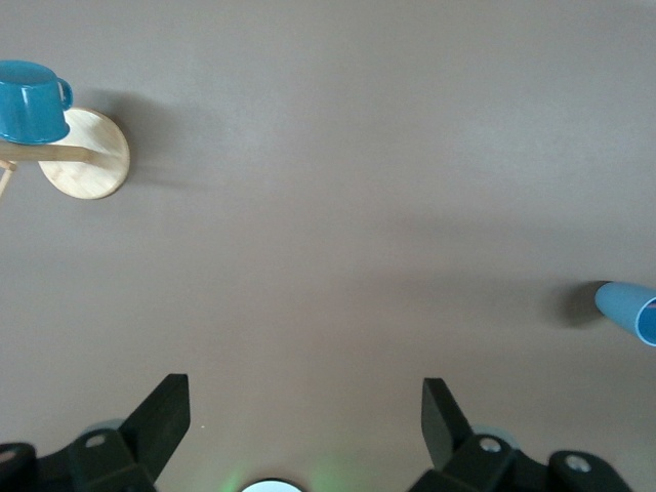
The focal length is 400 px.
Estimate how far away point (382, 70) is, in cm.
56.7
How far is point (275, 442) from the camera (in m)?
0.694
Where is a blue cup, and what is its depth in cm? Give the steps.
Position in the image: (35, 97)
Opposite edges: (36, 64), (36, 144)
Apparent span = 144 - 64 = 80 px
Real span ≈ 8.8 cm
Depth = focal length · real span / apparent span = 400 · 8.8 / 80 = 44.0 cm
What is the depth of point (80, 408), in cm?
67.0
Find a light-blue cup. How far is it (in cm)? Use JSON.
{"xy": [625, 302], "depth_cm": 57.9}
